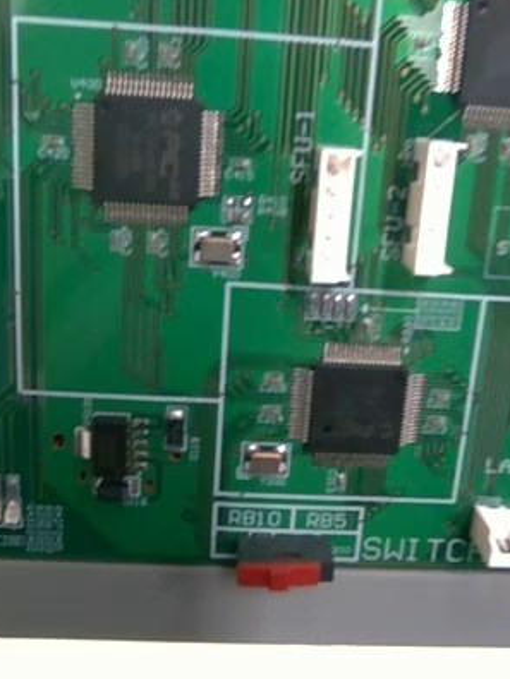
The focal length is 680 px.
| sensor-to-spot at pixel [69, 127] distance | 0.06 metres. |
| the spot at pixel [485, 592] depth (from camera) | 0.08 metres. |
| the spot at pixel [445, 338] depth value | 0.07 metres. |
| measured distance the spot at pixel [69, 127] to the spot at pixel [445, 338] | 0.04 metres. |
